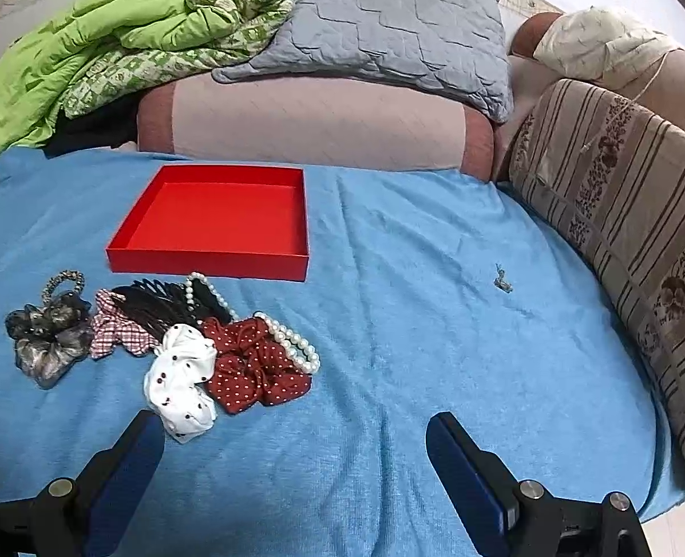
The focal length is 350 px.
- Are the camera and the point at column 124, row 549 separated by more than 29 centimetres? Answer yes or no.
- No
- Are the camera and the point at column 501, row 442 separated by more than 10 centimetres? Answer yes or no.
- Yes
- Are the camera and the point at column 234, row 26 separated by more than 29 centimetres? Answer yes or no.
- Yes
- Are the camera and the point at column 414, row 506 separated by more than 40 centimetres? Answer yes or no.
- No
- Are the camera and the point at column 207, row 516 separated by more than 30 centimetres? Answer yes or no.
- No
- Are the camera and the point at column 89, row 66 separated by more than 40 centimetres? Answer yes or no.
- Yes
